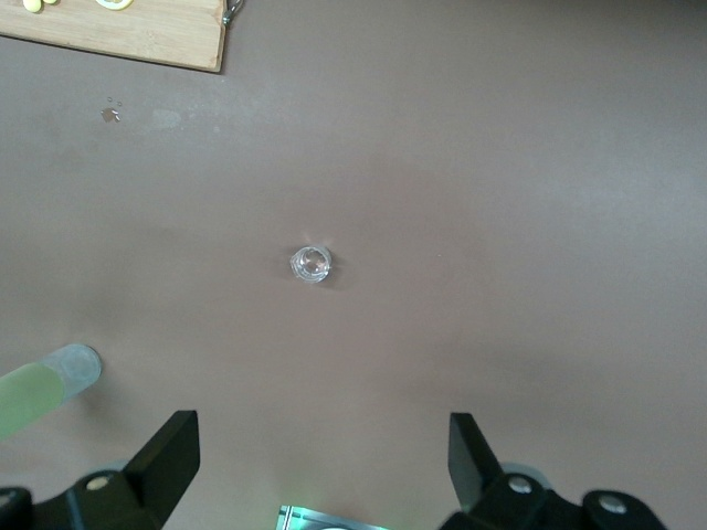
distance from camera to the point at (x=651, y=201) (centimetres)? About 59.2 centimetres from the camera.
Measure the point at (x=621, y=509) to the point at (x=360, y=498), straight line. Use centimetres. Around 67.2 centimetres.
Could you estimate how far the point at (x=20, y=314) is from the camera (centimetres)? The camera is 65.6 centimetres from the point at (x=20, y=314).
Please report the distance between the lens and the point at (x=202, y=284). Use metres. Depth: 0.637 metres.
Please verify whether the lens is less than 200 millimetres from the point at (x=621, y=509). yes
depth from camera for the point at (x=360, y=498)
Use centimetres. Estimated at 68.4 centimetres.
